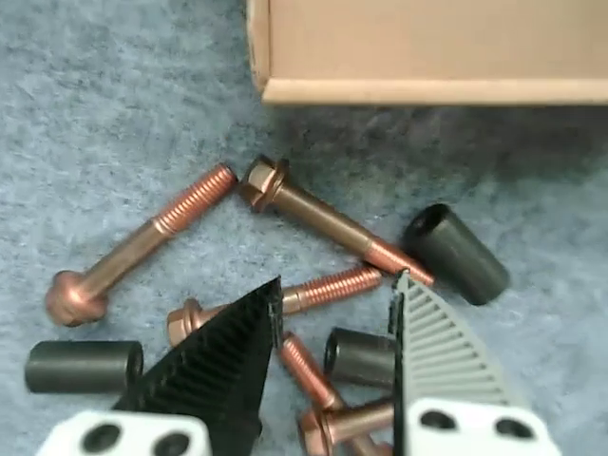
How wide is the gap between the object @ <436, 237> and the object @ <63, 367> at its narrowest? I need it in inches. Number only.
4

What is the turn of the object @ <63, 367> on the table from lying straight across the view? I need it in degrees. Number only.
1

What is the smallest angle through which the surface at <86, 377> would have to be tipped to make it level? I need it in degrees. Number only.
6

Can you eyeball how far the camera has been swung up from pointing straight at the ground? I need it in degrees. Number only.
14

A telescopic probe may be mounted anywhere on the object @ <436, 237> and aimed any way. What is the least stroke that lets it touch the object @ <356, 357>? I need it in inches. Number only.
1

